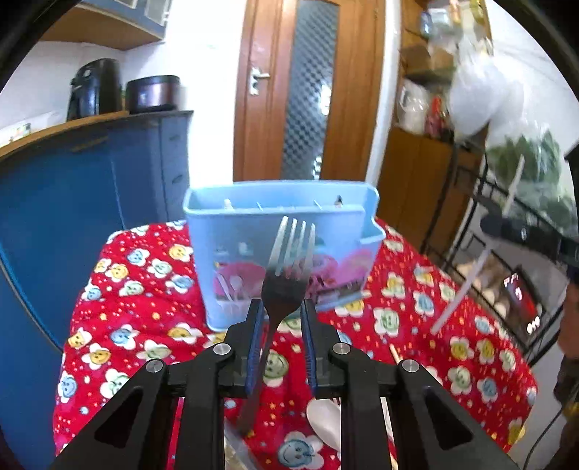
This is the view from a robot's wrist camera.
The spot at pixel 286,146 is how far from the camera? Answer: approximately 1320 mm
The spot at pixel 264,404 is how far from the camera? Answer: approximately 151 mm
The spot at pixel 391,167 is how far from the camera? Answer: approximately 1168 mm
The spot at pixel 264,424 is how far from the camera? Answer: approximately 135 mm
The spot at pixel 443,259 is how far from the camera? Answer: approximately 434 mm
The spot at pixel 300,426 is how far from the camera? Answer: approximately 135 mm
